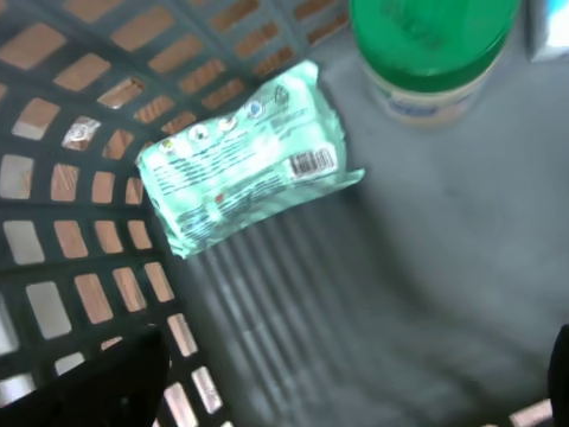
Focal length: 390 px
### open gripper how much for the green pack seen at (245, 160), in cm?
6.4 cm.

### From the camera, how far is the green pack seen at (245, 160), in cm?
22.3 cm.

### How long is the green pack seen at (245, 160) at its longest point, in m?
0.121 m.

